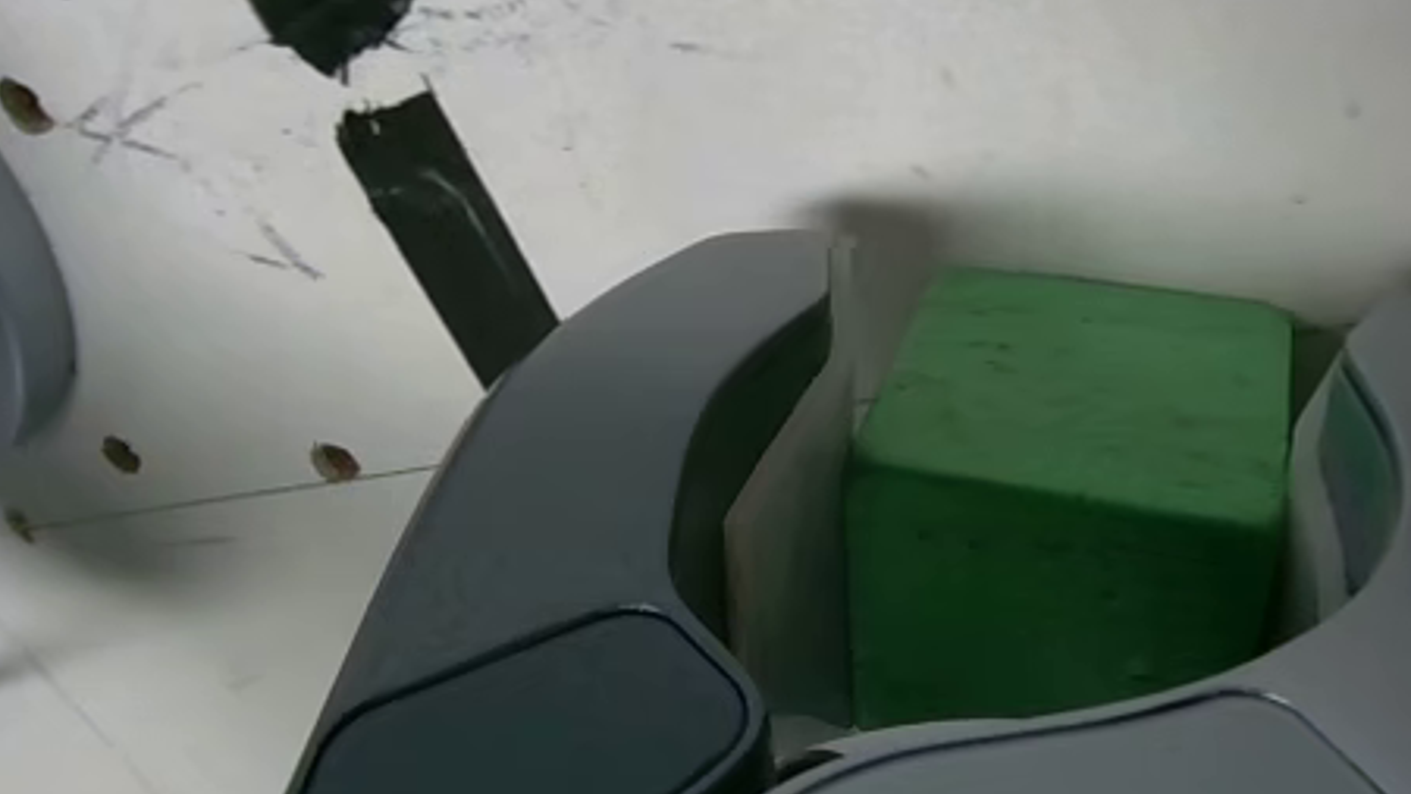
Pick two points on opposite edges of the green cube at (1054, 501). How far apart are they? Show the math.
Physical size ≈ 3.8 cm
Endpoints: (847, 495), (1286, 509)
Size in the image = sqrt((1286 - 847)^2 + (509 - 495)^2) = 439 px
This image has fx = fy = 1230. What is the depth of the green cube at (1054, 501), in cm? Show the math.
Distance from the camera = focal length * physical size / size in the image = 1230 * 3.8 / 439 = 10.6 cm
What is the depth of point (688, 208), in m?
0.149
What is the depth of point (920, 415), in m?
0.115
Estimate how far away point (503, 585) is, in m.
0.078
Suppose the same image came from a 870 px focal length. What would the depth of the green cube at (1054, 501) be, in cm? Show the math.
Distance from the camera = focal length * physical size / size in the image = 870 * 3.8 / 439 = 7.5 cm
